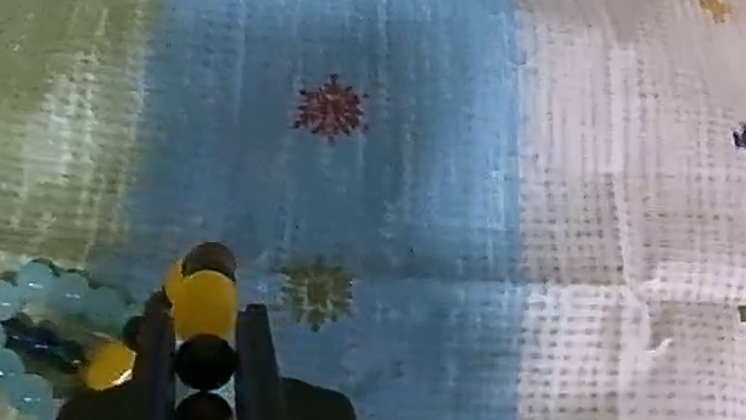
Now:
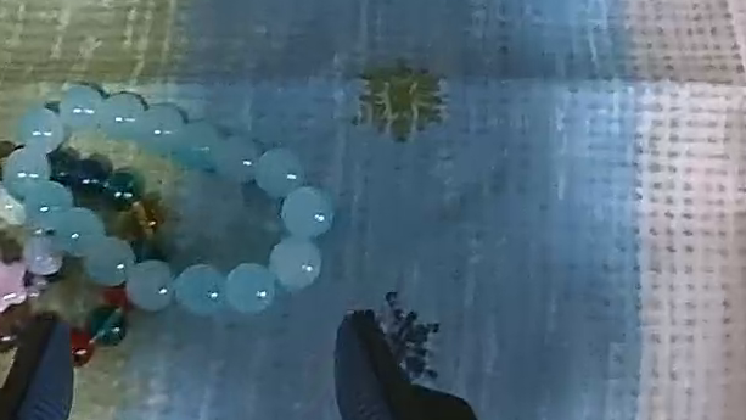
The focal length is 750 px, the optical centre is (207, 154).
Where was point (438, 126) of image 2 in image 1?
[348, 317]
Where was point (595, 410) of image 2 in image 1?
out of view
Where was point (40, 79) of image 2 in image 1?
out of view
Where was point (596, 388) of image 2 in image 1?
out of view
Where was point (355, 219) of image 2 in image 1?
hidden
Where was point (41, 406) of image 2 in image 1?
on the gripper
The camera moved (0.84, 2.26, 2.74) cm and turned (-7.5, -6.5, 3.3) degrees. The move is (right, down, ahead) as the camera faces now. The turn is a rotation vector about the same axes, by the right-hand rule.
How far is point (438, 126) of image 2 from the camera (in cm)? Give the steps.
Match in image 1: (348, 317)
Lens distortion: too large to triangulate
Estimated depth ≈ 17.1 cm
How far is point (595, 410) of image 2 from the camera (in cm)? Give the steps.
Match in image 1: out of view, so can't triangulate
Estimated depth ≈ 14.0 cm
